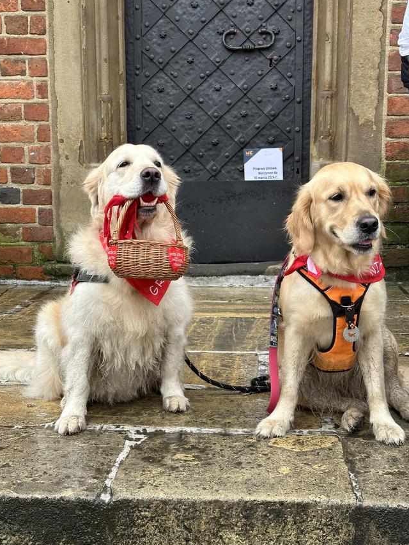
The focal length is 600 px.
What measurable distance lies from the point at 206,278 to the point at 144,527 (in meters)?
4.36

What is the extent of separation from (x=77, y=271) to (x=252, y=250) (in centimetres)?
383

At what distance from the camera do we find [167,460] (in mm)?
2422

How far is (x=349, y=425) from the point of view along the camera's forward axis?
8.76ft

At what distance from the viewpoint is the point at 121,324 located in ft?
9.36

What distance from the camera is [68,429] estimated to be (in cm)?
270

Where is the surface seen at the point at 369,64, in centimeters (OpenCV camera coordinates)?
(163, -206, 589)

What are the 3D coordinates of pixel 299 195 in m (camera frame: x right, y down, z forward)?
(0.44, -0.36, 2.78)

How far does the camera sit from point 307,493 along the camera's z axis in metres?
2.14

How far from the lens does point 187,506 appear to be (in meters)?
2.12

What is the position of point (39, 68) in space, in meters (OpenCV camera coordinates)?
(-1.70, -2.10, 6.13)

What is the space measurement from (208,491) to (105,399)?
1.10 m

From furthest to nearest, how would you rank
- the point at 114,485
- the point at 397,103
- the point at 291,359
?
the point at 397,103
the point at 291,359
the point at 114,485

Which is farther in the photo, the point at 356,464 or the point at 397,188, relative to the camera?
the point at 397,188

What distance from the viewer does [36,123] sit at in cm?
624

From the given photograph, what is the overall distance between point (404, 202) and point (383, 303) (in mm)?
3704

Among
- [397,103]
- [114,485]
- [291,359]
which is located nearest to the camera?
[114,485]

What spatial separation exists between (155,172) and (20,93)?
4.08 meters

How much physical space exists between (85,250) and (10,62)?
402 cm

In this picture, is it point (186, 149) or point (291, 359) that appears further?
point (186, 149)

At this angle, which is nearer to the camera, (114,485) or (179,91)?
(114,485)

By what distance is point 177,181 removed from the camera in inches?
127

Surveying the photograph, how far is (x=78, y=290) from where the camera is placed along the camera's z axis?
290 cm
